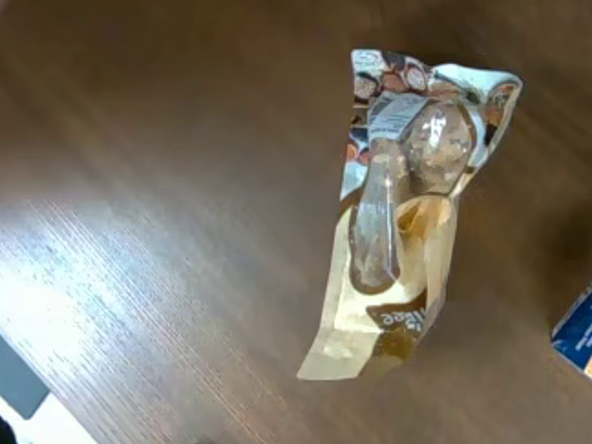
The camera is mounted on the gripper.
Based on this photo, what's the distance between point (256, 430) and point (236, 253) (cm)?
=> About 13 centimeters.
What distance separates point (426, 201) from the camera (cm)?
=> It's 34 centimeters away.
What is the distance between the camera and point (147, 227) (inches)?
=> Maybe 18 inches.
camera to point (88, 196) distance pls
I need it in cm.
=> Roughly 48 centimeters from the viewpoint.
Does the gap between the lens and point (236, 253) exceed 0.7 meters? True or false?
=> False
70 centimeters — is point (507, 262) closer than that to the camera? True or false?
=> True
